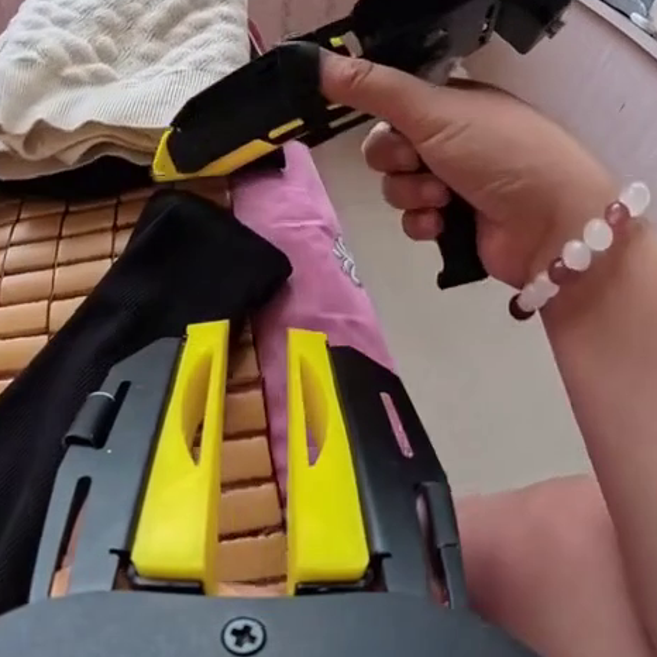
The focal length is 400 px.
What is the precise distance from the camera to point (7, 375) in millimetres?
222

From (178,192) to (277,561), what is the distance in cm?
28.3

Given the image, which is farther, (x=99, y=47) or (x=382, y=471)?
(x=99, y=47)

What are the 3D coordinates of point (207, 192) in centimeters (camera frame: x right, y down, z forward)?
(-10.4, -12.1, 32.6)

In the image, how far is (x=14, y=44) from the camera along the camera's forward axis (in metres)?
0.235

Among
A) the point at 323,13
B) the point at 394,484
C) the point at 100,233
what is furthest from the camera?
the point at 323,13

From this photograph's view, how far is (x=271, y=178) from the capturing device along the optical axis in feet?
1.152

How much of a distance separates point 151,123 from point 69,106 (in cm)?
7.9

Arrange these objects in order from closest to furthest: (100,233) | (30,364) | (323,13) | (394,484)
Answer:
(394,484)
(30,364)
(100,233)
(323,13)

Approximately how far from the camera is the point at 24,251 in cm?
26.6

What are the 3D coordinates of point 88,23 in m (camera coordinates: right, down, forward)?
(-0.237, -0.325, 0.288)

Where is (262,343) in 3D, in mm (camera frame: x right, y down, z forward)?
(-46, 11, 277)

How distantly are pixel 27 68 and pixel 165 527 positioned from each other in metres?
0.392

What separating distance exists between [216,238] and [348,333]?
126 mm

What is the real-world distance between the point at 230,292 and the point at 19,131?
0.744ft

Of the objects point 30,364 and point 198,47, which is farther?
point 198,47

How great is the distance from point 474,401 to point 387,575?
1.088 m

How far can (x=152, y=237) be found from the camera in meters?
0.266

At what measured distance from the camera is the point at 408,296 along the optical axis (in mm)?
1173

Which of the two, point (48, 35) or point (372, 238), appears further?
point (372, 238)

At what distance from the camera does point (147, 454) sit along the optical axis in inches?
2.87

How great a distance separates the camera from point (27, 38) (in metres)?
0.243

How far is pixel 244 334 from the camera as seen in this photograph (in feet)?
0.908
